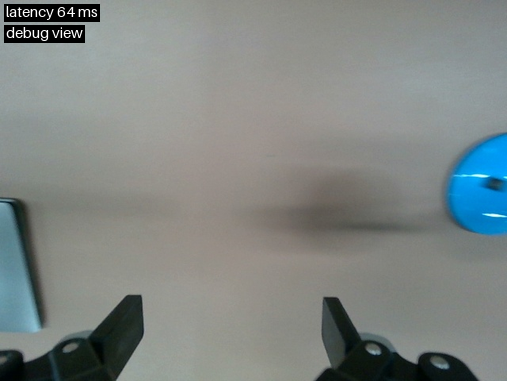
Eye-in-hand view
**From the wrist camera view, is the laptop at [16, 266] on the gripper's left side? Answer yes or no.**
yes

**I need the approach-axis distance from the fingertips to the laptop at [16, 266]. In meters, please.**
about 0.257 m

